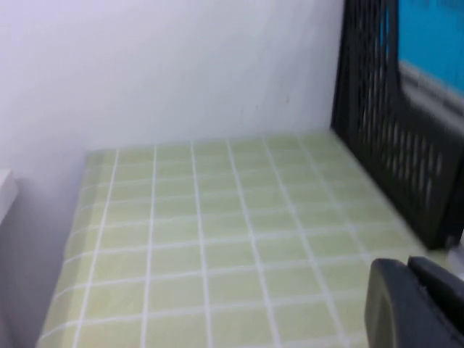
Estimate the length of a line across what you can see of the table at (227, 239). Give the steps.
Actual size ≈ 33.9 cm
Opposite edges: (69, 239), (417, 239)
Size in the image = 417 - 69 = 348 px
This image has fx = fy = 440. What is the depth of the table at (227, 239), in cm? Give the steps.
Depth = focal length * actual size / size in the image = 440 * 33.9 / 348 = 42.9 cm
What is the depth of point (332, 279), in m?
0.377
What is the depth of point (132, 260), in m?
0.402
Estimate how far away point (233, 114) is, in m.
0.613
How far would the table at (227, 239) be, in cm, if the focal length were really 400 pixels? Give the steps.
Depth = focal length * actual size / size in the image = 400 * 33.9 / 348 = 39.0 cm
